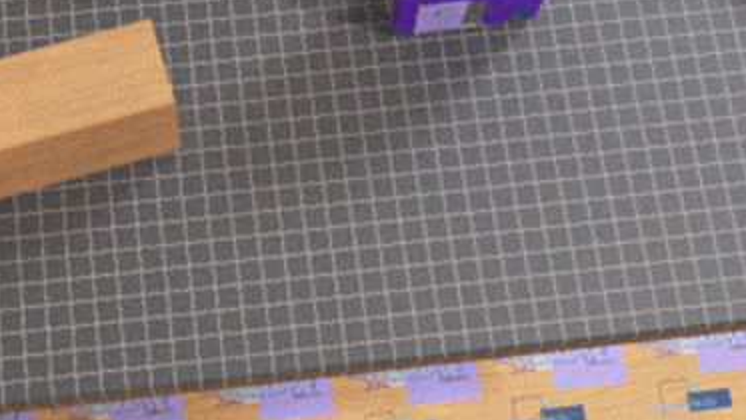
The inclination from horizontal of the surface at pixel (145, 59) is 0°.
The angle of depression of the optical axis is 73°.
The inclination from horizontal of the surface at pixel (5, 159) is 89°.
